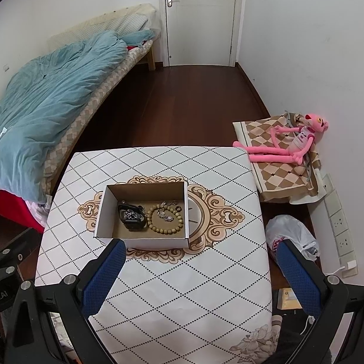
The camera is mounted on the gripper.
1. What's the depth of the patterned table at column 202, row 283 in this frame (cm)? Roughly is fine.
32 cm
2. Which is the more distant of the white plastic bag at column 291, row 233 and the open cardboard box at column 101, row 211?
the white plastic bag
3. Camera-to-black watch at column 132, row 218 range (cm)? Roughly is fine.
38 cm
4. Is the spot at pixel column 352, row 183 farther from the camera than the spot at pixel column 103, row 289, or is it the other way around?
the spot at pixel column 352, row 183
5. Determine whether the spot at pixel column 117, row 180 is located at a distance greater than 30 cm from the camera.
yes
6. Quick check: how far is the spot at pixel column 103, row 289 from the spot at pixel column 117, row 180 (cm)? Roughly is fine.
42 cm
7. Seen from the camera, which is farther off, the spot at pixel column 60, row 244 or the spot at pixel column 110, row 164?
the spot at pixel column 110, row 164
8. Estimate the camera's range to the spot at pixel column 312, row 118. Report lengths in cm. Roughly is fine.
59 cm
